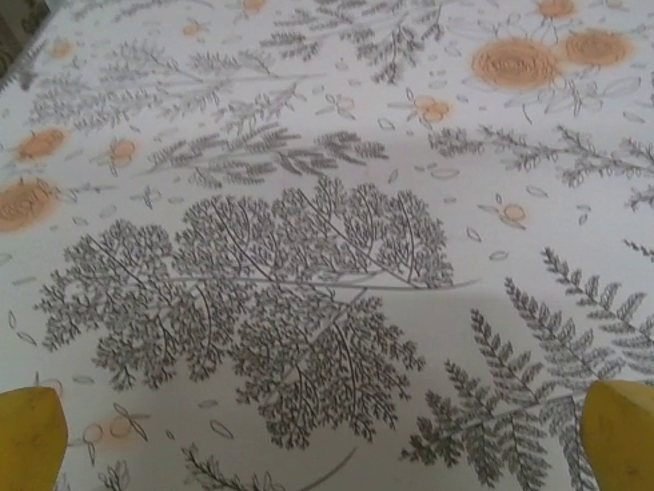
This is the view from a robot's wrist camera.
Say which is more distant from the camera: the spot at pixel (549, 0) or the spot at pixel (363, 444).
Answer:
The spot at pixel (549, 0).
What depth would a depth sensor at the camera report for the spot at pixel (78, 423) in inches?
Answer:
6.7 inches.
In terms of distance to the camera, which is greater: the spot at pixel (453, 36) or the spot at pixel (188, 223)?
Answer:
The spot at pixel (453, 36).
